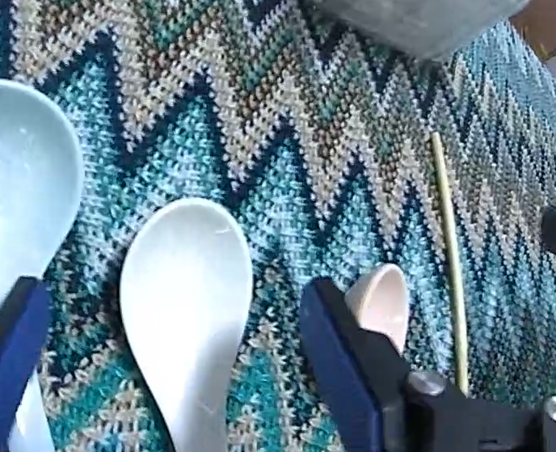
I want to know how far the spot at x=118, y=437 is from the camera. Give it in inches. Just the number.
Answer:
5.0
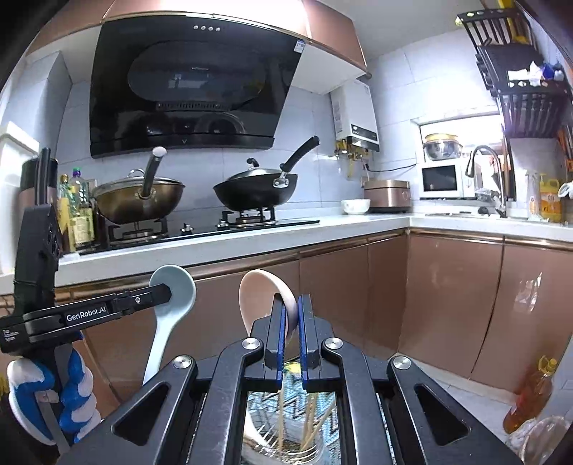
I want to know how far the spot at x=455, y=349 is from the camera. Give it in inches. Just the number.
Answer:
27.7
